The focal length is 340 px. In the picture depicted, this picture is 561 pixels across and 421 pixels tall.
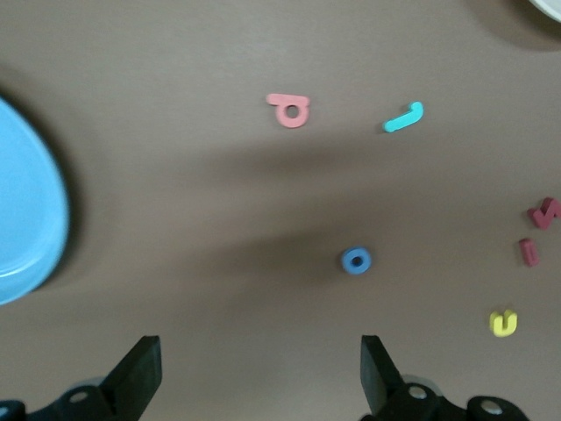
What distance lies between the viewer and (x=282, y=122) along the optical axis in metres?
0.270

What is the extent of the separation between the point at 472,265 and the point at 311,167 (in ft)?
0.600

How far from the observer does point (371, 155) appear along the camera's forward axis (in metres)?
0.288

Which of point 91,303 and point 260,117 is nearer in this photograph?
point 260,117

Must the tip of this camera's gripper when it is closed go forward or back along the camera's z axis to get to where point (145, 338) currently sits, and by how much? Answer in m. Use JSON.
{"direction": "back", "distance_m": 0.019}

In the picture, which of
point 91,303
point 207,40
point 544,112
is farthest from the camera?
point 91,303

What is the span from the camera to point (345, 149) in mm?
285

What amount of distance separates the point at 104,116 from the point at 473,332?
39.9 centimetres

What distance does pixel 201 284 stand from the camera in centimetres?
31.5

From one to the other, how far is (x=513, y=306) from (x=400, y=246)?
0.461ft

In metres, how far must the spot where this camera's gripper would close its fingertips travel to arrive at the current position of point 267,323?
0.172

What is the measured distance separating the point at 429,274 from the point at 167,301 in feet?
0.820

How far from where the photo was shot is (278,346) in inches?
13.34

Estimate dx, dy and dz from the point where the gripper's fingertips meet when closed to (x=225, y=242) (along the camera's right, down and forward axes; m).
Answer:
(-0.041, -0.037, 0.140)

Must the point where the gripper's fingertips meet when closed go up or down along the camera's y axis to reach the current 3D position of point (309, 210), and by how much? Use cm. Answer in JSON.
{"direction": "up", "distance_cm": 6.5}

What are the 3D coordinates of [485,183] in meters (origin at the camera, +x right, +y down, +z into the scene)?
(0.179, -0.027, 0.300)

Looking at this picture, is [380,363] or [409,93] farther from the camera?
[409,93]

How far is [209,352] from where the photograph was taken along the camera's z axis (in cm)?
33.7

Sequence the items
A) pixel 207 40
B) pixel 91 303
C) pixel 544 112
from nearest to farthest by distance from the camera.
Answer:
pixel 207 40
pixel 544 112
pixel 91 303

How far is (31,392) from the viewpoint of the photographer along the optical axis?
13.42 inches

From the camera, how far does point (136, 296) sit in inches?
12.42

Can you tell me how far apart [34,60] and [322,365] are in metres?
0.366

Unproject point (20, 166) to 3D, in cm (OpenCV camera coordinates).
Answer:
(-21.0, -3.9, 26.9)

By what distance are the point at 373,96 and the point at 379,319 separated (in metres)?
0.210

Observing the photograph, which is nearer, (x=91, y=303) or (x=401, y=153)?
(x=401, y=153)

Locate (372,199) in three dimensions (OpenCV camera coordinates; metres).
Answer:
(0.078, -0.013, 0.299)

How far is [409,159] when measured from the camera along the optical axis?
11.43 inches
